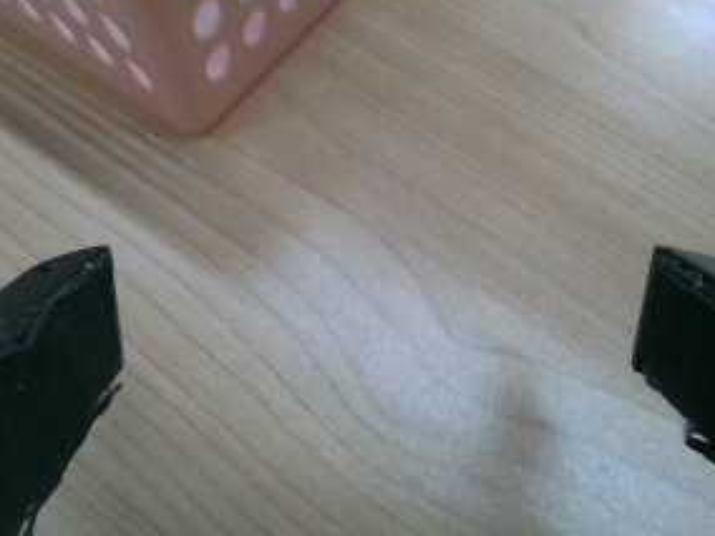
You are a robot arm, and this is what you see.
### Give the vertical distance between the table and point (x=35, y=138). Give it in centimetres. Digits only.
0.0

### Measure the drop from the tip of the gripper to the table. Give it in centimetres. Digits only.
2.9

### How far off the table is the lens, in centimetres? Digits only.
13.4

